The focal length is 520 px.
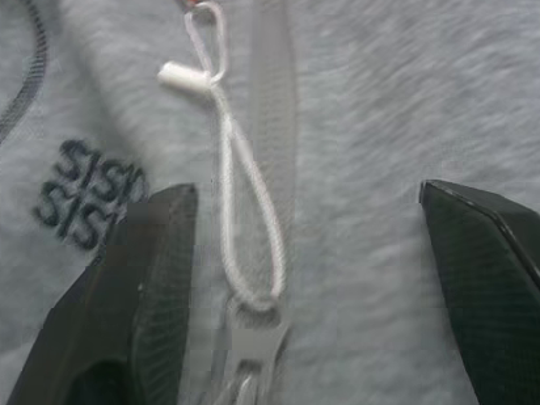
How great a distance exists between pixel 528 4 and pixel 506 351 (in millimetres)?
83

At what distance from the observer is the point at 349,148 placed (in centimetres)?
11.7

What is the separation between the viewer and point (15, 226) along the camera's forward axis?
10.9cm

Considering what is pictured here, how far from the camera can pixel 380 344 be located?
0.097 metres

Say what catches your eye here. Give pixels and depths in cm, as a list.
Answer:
- silver zipper slider [247, 365]: 9.7 cm

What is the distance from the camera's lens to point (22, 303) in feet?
0.335

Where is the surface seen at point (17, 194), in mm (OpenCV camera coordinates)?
(-56, -2, 113)

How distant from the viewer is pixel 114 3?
0.400 ft

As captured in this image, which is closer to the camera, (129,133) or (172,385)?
(172,385)

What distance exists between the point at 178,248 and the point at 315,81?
0.057 meters

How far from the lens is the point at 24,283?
10.4 cm

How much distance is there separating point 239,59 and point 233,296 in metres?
0.057

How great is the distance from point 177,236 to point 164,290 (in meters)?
0.015

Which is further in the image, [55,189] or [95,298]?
[55,189]

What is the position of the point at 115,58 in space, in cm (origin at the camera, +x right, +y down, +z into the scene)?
(-3.5, -3.3, 11.5)

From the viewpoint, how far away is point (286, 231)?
10.8cm

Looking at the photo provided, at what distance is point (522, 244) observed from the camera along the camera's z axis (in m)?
0.073
